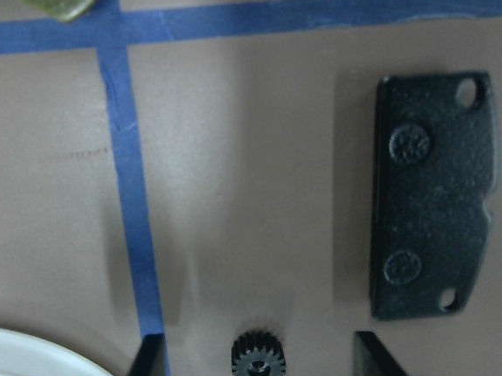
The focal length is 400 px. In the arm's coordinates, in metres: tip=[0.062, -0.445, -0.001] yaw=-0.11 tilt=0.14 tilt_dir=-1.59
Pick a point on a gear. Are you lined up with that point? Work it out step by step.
Gear: at (259, 367)
Going straight down, the gripper lands at: (257, 349)
Offset right in the picture ~ 0.000 m
Offset up in the picture ~ -0.009 m
Picture right, in the arm's axes = (cos(yaw), sin(yaw)) = (cos(-0.11), sin(-0.11)) = (0.994, -0.110)
Picture up, in the arm's axes = (-sin(yaw), cos(yaw)) = (0.110, 0.994)
Move = offset right * picture right + offset up * picture up = 0.000 * (0.994, -0.110) + (-0.009) * (0.110, 0.994) = (-0.001, -0.009) m
Target = tip + move = (0.062, -0.445) + (-0.001, -0.009) = (0.061, -0.454) m
Distance to move = sqrt((-0.001)**2 + (-0.009)**2) = 0.009 m
Lined up (within 0.02 m)? 0.009 < 0.02, so yes
